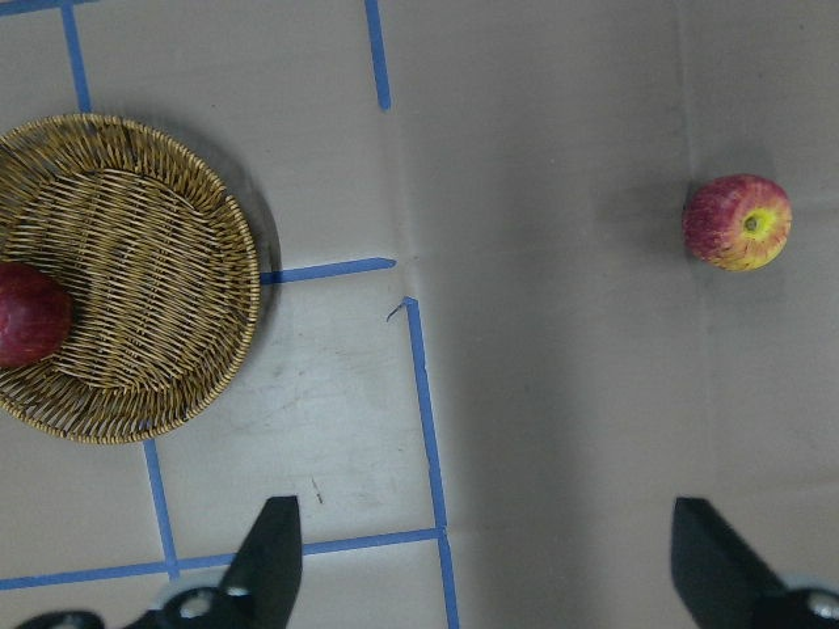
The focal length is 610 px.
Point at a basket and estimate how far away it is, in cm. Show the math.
Pixel: (112, 209)
Endpoints: (129, 121), (129, 440)
Apparent size = 440 − 121 = 319 px
Physical size ≈ 24.2 cm
Depth = focal length × physical size / apparent size = 610 × 24.2 / 319 = 46.3 cm
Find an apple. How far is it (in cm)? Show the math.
Pixel: (738, 216)
Endpoints: (737, 174), (737, 270)
Apparent size = 270 − 174 = 96 px
Physical size ≈ 7.0 cm
Depth = focal length × physical size / apparent size = 610 × 7.0 / 96 = 44.5 cm
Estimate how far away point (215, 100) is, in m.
0.481
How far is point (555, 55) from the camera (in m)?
0.480
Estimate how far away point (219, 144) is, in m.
0.485
